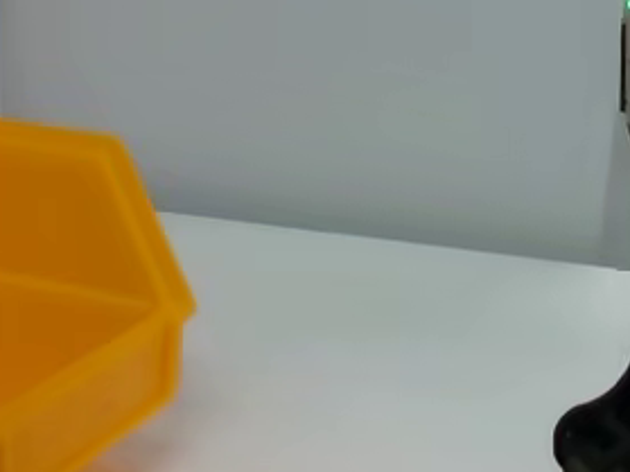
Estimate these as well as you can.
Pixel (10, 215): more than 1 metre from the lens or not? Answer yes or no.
No

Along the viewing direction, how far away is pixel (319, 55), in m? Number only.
0.847

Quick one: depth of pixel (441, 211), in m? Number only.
0.853

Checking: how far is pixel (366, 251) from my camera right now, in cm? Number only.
80.4

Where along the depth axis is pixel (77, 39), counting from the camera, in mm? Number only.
885

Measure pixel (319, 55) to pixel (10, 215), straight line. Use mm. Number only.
355

